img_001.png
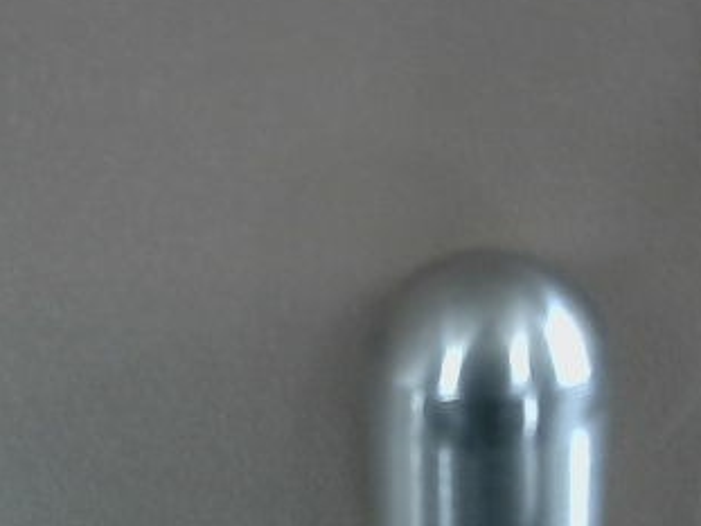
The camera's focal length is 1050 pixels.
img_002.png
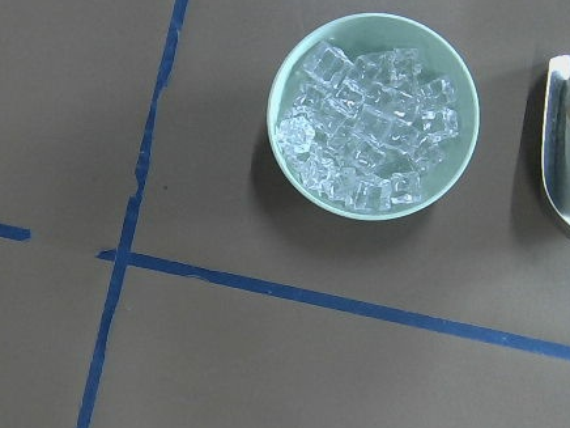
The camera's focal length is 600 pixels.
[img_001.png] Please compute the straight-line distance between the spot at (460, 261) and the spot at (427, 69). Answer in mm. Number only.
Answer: 21
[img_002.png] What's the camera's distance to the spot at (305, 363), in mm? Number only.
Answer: 439
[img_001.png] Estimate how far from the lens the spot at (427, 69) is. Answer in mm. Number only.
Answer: 103
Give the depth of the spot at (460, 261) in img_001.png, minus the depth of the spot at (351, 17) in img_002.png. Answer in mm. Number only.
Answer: -289
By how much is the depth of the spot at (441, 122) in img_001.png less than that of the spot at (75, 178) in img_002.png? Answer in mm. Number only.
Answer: 343
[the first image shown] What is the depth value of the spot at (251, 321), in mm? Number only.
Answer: 116
